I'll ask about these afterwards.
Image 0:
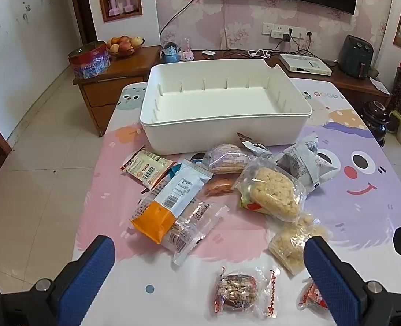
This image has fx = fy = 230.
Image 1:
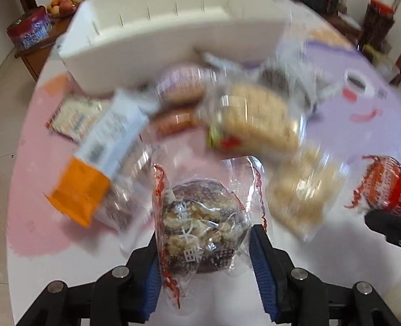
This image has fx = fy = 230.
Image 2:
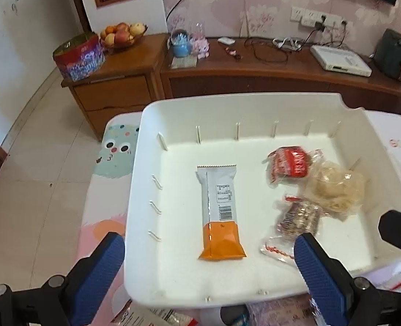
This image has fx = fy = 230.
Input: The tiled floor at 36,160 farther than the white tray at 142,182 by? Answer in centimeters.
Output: ~104.1 cm
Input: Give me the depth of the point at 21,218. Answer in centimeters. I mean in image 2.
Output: ~102.9 cm
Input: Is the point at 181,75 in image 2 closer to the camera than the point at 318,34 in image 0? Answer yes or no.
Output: Yes
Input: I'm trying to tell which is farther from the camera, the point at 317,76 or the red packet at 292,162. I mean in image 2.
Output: The point at 317,76
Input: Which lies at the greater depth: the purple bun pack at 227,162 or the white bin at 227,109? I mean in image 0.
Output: The white bin
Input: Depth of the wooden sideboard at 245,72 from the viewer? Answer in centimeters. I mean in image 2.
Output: ~100.2 cm
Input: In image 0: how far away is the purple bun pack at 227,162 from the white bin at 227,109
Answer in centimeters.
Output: ~20.6 cm
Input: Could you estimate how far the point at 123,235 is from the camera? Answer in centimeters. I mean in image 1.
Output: ~20.8 cm
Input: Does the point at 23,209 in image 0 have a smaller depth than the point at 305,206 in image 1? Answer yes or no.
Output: No
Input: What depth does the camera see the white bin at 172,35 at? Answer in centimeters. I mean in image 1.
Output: ~24.1 cm
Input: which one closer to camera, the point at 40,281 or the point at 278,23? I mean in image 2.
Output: The point at 40,281
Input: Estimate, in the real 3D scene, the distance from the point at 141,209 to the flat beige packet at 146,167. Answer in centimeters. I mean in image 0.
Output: ~10.1 cm
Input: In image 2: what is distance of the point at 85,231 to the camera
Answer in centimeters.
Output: ~28.3 cm
